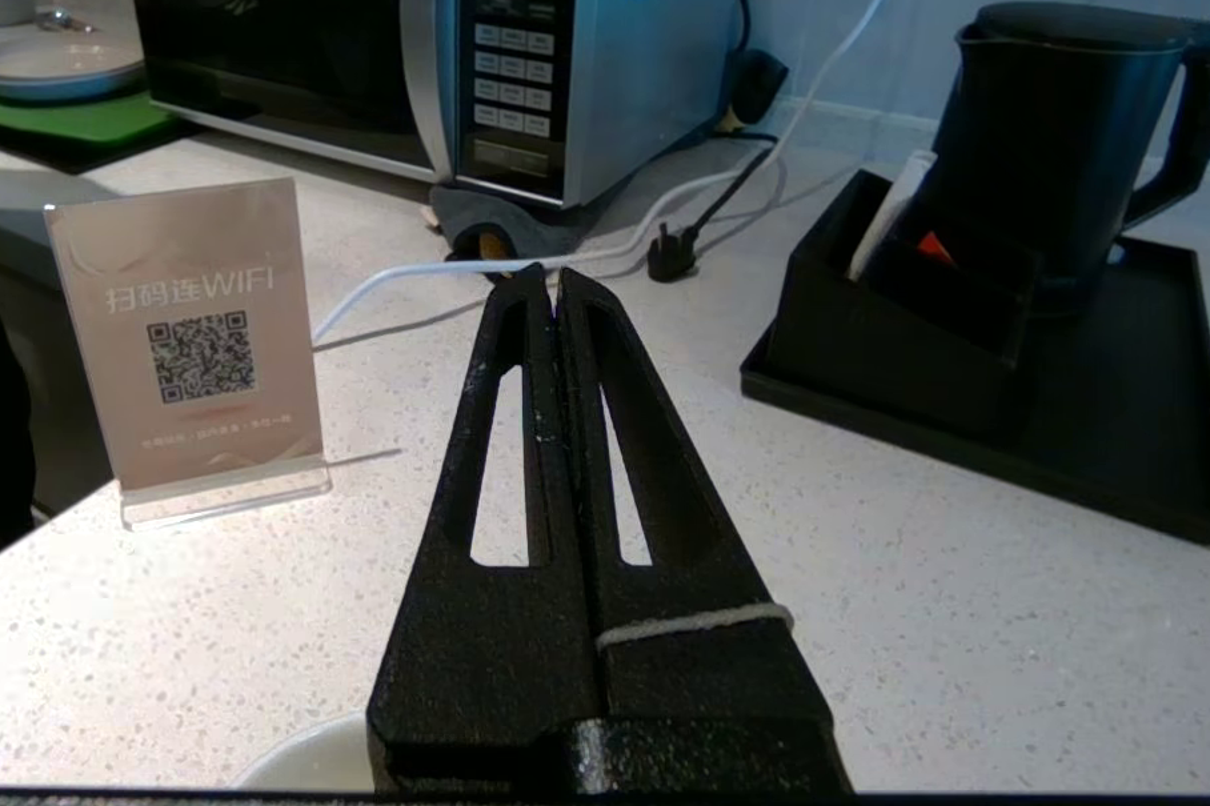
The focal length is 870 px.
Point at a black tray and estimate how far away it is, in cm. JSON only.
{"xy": [1118, 442], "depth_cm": 46.8}
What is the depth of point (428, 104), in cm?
65.3
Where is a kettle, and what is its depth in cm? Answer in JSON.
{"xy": [1058, 96], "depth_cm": 50.9}
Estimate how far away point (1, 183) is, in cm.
78.8
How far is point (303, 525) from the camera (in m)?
0.405
